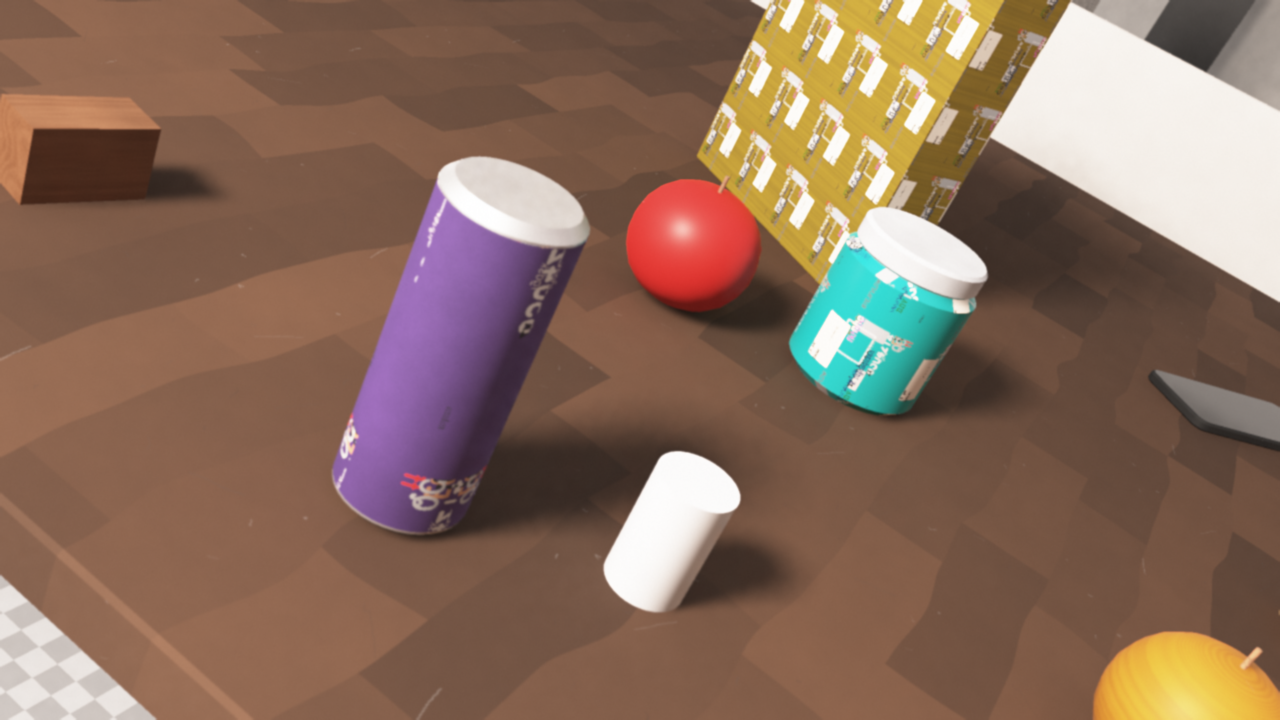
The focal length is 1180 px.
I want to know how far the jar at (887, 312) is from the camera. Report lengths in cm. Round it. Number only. 64
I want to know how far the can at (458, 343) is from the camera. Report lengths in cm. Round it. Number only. 39
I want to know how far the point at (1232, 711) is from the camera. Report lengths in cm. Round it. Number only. 45
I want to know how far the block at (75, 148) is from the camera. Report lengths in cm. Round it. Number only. 51
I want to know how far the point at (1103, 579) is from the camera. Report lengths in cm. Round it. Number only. 63
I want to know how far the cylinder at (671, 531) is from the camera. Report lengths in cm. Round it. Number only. 44
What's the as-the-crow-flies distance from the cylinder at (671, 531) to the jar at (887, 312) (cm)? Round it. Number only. 25
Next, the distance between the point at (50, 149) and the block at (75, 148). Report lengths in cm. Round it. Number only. 1
